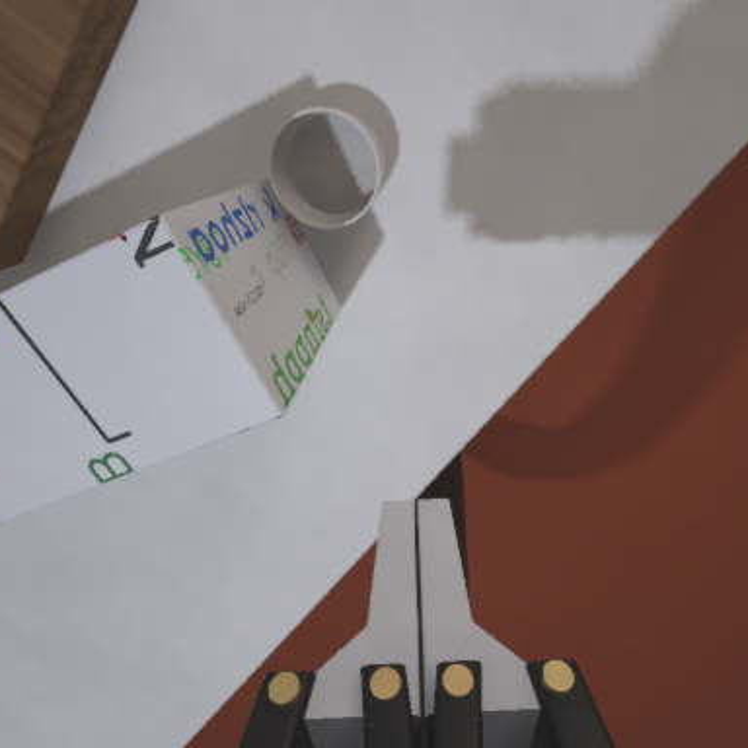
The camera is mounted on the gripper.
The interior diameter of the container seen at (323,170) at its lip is 39 mm.
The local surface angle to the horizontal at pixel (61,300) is 0°.
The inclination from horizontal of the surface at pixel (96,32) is 90°.
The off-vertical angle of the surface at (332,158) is 90°.
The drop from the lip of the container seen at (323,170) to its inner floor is 21 mm.
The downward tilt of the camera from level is 64°.
